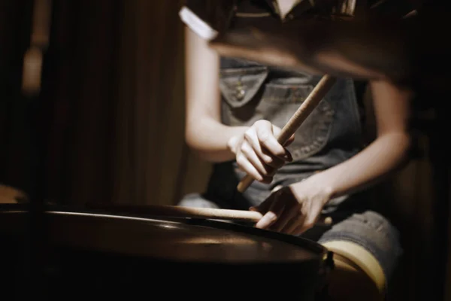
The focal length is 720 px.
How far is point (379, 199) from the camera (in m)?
1.525
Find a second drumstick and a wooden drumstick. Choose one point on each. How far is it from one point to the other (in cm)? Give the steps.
Second drumstick: at (297, 120), depth ≈ 109.9 cm
Wooden drumstick: at (189, 213), depth ≈ 112.4 cm
Difference in the image plane ≈ 22.0 cm
Depth difference = 112.4 - 109.9 = 2.5 cm
Straight-line distance = √(difference in the image plane² + depth difference²) = √(22.0² + 2.5²) = 22.1 cm
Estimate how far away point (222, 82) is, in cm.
142.8
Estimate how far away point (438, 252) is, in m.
0.746
